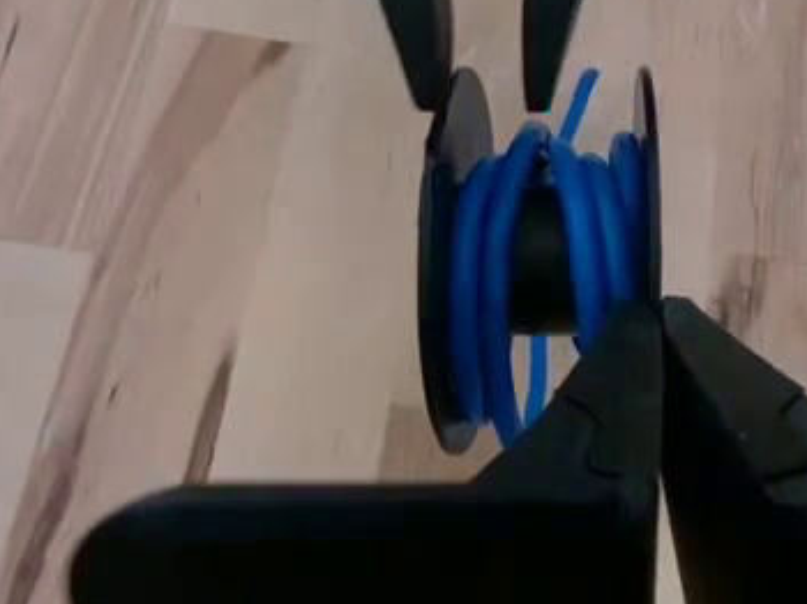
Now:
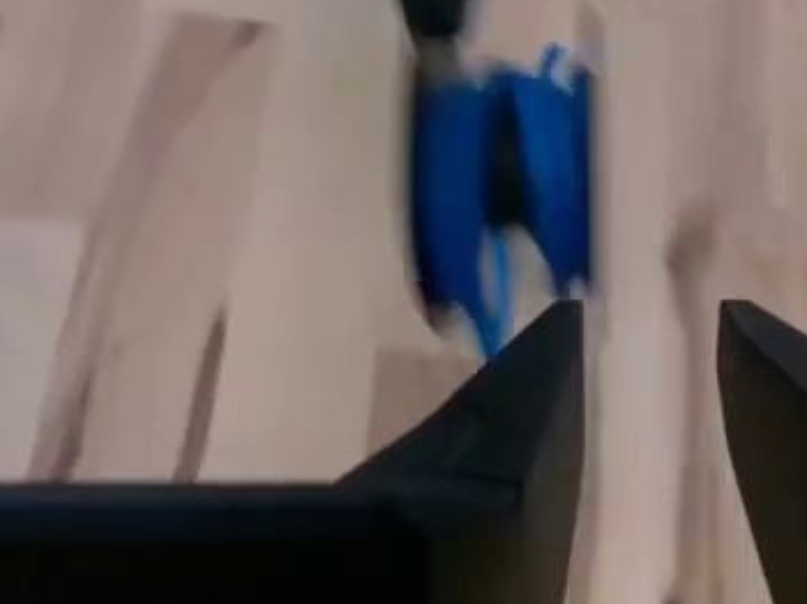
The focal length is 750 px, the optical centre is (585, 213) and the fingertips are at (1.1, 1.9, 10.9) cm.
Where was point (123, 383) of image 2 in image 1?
[120, 429]
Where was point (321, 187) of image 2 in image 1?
[340, 224]
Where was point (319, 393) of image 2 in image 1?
[326, 447]
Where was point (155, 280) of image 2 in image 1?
[160, 318]
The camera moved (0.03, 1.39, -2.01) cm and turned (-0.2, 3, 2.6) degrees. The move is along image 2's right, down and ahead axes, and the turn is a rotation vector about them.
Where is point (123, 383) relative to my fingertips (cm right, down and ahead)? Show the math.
Same point in image 1: (120, 429)
Lens distortion: small
Without the rotation = (120, 429) rotated by (0.2, -3, -2.6) degrees = (75, 456)
Disparity in y = 456 - 383 = 73 px
Pixels from centre = 456 - 213 = 243 px
Depth = (focal length * move down - pixels from centre * move ahead) / disparity = (750 * 1.39 - 243 * (-2.01)) / 73 = (1042.5 - (-488.43)) / 73 = 1530.93 / 73 = 21.0 cm
Right of the camera ~ -13.1 cm
Down from the camera ~ 4.8 cm
From the fingertips = (right, down, depth) - fingertips = (-13.1, 4.8, 21.0) - (1.1, 1.9, 10.9) = (-14.2, 2.9, 10.1) cm
Between the fingers? no
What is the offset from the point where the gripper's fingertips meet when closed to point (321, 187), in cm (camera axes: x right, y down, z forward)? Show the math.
Same point in image 1: (340, 224)
Lens distortion: small
Without the rotation = (340, 224) rotated by (0.2, -3, -2.6) degrees = (296, 234)
Disparity in y = 234 - 187 = 47 px
Pixels from centre = 234 - 213 = 21 px
Depth = (focal length * move down - pixels from centre * move ahead) / disparity = (750 * 1.39 - 21 * (-2.01)) / 47 = (1042.5 - (-42.21)) / 47 = 1084.71 / 47 = 23.1 cm
Right of the camera = (x - centre x) * depth / focal length = (321 - 585) * 23.1 / 750 = -8.1 cm
Down from the camera = (y - centre y) * depth / focal length = (187 - 213) * 23.1 / 750 = -0.8 cm
From the fingertips = (right, down, depth) - fingertips = (-8.1, -0.8, 23.1) - (1.1, 1.9, 10.9) = (-9.2, -2.7, 12.2) cm
Between the fingers? no
